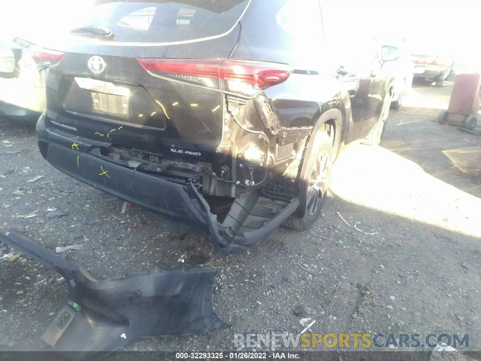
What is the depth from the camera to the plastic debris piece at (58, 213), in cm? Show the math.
Edge pixels: (45, 216), (67, 213)
Physical span across the view ≈ 22.2 cm
Span in the image = √((67 − 45)² + (216 − 213)²) = 22 px
Focal length ≈ 370 px
Distance = focal length × physical span ÷ span in the image = 370 × 22.2 ÷ 22 = 373.4 cm
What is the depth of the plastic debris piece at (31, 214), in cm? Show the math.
Edge pixels: (24, 218), (39, 210)
Physical span across the view ≈ 16.9 cm
Span in the image = √((39 − 24)² + (218 − 210)²) = 17 px
Distance = focal length × physical span ÷ span in the image = 370 × 16.9 ÷ 17 = 367.8 cm
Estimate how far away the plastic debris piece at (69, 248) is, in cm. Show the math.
Edge pixels: (55, 250), (82, 246)
Physical span across the view ≈ 23.7 cm
Span in the image = √((82 − 55)² + (250 − 246)²) = 27 px
Distance = focal length × physical span ÷ span in the image = 370 × 23.7 ÷ 27 = 324.8 cm
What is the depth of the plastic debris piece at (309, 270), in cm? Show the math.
Edge pixels: (299, 265), (316, 275)
Physical span across the view ≈ 16.7 cm
Span in the image = √((316 − 299)² + (275 − 265)²) = 20 px
Distance = focal length × physical span ÷ span in the image = 370 × 16.7 ÷ 20 = 308.9 cm
